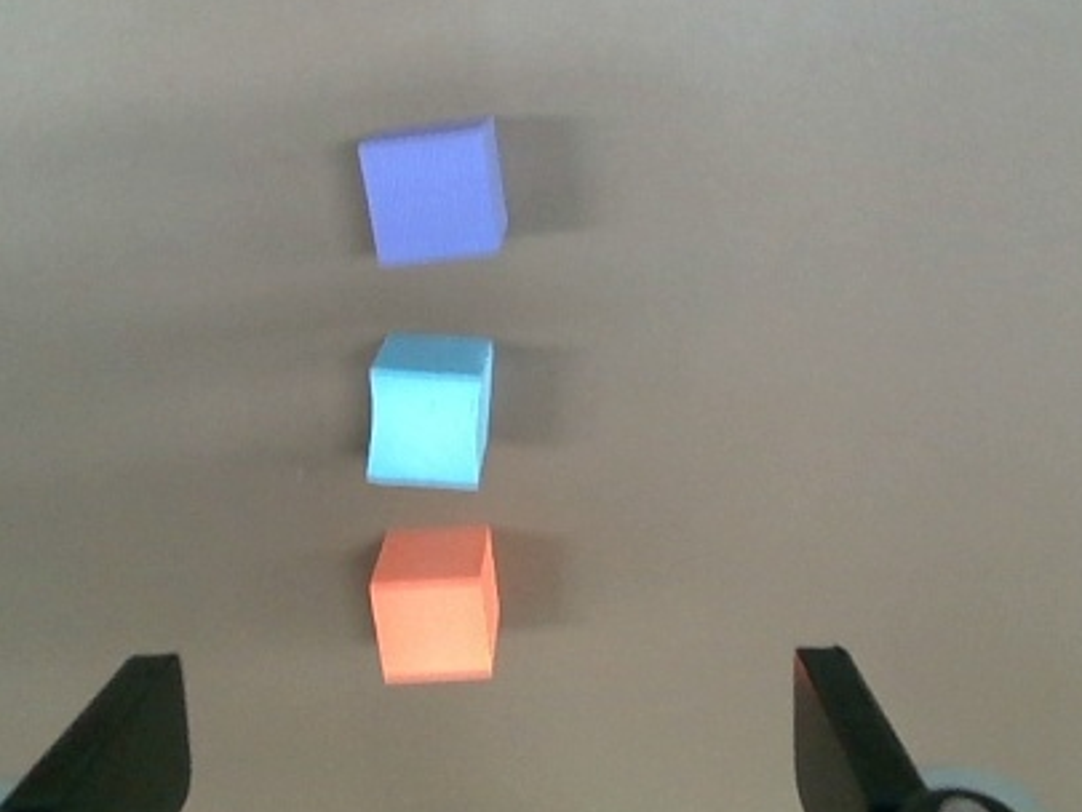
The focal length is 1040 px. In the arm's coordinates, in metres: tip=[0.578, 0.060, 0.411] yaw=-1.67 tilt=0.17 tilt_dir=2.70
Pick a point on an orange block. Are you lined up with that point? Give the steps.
Orange block: pixel (431, 586)
Where the gripper would land: (575, 192)
Error right in the image ~ -0.078 m
Error up in the image ~ -0.208 m
Image right, in the arm's axes = (cos(yaw), sin(yaw)) = (cos(-1.67), sin(-1.67)) = (-0.099, -0.995)
Image up, in the arm's axes = (-sin(yaw), cos(yaw)) = (0.995, -0.099)
Move = error right * image right + error up * image up = -0.078 * (-0.099, -0.995) + (-0.208) * (0.995, -0.099) = (-0.199, 0.098) m
Target = tip + move = (0.578, 0.060) + (-0.199, 0.098) = (0.379, 0.158) m
Distance to move = sqrt((-0.199)**2 + 0.098**2) = 0.222 m
Lined up (within 0.02 m)? 0.222 >= 0.02, so no
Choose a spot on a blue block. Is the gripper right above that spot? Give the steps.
Blue block: pixel (431, 380)
Where the gripper would land: (575, 192)
Error right in the image ~ -0.072 m
Error up in the image ~ -0.087 m
Image right, in the arm's axes = (cos(yaw), sin(yaw)) = (cos(-1.67), sin(-1.67)) = (-0.099, -0.995)
Image up, in the arm's axes = (-sin(yaw), cos(yaw)) = (0.995, -0.099)
Move = error right * image right + error up * image up = -0.072 * (-0.099, -0.995) + (-0.087) * (0.995, -0.099) = (-0.079, 0.080) m
Target = tip + move = (0.578, 0.060) + (-0.079, 0.080) = (0.499, 0.140) m
Distance to move = sqrt((-0.079)**2 + 0.080**2) = 0.112 m
Lined up (within 0.02 m)? 0.112 >= 0.02, so no
